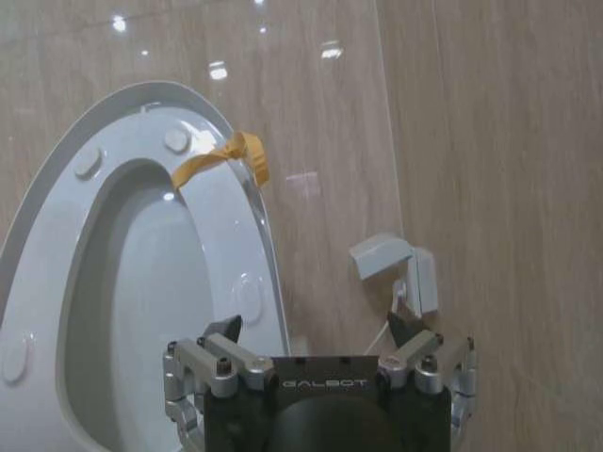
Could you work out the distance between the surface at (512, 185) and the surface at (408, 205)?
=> roughly 31.8 centimeters
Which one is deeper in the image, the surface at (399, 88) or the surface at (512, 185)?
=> That's the surface at (399, 88).
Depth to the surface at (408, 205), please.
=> About 68.5 centimeters from the camera.
